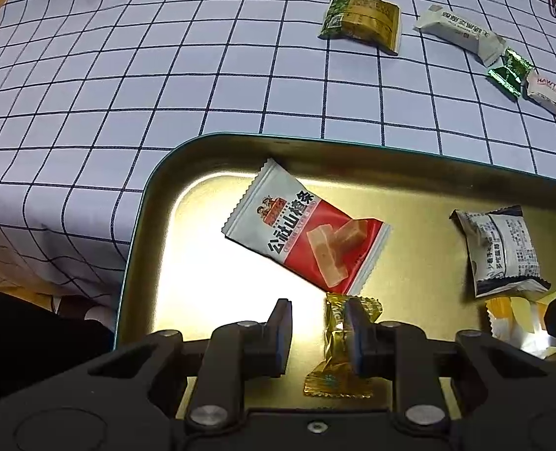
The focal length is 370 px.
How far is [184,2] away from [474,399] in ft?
1.223

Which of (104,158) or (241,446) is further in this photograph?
(104,158)

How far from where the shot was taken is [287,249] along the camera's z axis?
187 mm

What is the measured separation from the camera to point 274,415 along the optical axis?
0.061 m

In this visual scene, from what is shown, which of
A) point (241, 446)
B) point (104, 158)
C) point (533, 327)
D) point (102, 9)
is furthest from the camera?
point (102, 9)

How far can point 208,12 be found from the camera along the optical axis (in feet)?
0.955

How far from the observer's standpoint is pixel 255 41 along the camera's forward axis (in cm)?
27.3

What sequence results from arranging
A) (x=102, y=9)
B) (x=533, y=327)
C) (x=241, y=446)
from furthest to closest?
(x=102, y=9) > (x=533, y=327) > (x=241, y=446)

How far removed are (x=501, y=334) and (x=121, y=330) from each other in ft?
0.636

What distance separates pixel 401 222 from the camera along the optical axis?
7.94 inches

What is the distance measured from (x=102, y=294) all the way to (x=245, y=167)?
0.617 ft

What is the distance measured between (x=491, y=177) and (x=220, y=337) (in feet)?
0.588

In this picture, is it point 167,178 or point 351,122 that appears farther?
point 351,122

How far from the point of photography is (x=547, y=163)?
226 mm

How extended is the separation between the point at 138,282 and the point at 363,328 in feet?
0.378

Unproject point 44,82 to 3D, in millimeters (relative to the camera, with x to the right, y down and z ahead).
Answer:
(-222, -131, 272)

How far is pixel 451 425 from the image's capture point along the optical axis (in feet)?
0.173

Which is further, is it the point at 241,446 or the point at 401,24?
the point at 401,24

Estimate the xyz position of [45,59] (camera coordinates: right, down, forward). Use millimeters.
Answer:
(-239, -163, 285)

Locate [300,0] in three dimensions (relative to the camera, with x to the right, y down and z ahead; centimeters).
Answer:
(1.6, -20.9, 29.4)

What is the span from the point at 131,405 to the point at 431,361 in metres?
0.066

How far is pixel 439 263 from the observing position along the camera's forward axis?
0.193 m

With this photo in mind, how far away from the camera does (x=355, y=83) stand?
9.96 inches
